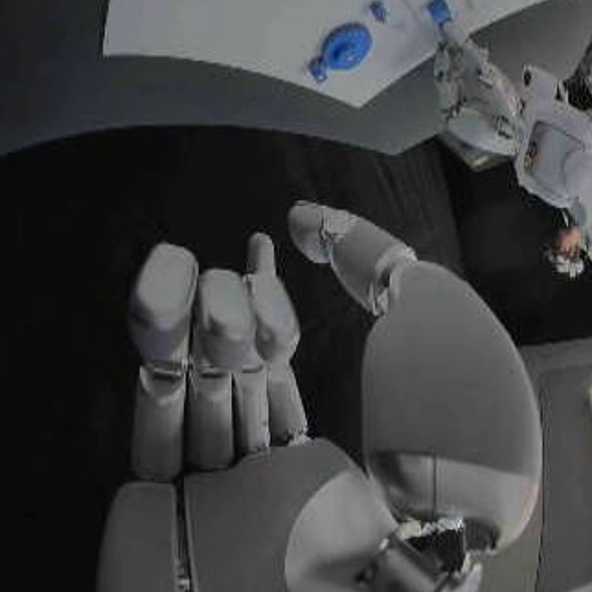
Q: Report the depth value at the surface at <355, 21>.
A: 20.2 cm or so.
Q: Give the depth of the surface at <363, 43> relative to the camera.
A: Depth: 22.0 cm.
Q: For the surface at <210, 89> and the surface at <412, 184>, whose distance to the camera is larger?
A: That would be the surface at <412, 184>.
Q: In terms of depth, which comes first from the camera: the surface at <245, 72> or the surface at <195, 70>?
A: That's the surface at <195, 70>.
Q: Say the depth of the surface at <436, 219>.
A: 192.9 cm or so.
Q: How far would I have to move to get from the surface at <436, 219> to the surface at <355, 21> in a straight line?
A: Around 210.4 cm, point to point.
Q: Tell me how far it is between the surface at <363, 43> and the surface at <412, 184>.
A: Straight line: 168.5 cm.
